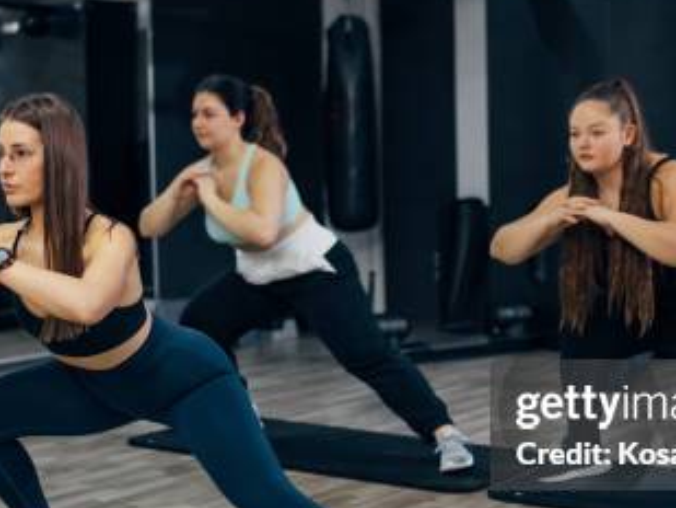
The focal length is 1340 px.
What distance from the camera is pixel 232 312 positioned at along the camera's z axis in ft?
12.0

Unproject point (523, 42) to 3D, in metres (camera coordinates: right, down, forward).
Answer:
(0.82, -0.93, 5.94)

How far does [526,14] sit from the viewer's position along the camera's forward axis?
19.5 ft

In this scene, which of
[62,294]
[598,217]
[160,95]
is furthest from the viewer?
[160,95]

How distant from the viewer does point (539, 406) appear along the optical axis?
4.63 m

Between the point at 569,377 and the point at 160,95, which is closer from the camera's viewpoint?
the point at 569,377

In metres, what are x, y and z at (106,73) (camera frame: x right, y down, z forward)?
(-1.05, -0.82, 6.15)

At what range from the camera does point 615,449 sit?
366 cm

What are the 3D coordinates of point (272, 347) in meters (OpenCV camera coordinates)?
(-0.31, 0.44, 6.43)

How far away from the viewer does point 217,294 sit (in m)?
3.69

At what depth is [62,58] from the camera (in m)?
5.92

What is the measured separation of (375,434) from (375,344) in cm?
72

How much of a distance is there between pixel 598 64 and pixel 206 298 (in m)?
2.65

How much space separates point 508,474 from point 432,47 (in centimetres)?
405

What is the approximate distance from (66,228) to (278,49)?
4790 millimetres

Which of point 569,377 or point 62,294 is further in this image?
point 569,377

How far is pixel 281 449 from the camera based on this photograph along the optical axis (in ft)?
12.9

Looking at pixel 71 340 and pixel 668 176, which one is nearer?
pixel 71 340

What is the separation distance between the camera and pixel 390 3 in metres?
7.35

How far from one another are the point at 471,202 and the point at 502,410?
6.53 ft

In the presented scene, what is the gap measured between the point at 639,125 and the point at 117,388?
4.21ft

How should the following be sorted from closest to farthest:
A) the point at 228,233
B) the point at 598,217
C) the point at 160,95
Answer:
1. the point at 598,217
2. the point at 228,233
3. the point at 160,95

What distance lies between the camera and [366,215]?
22.1ft
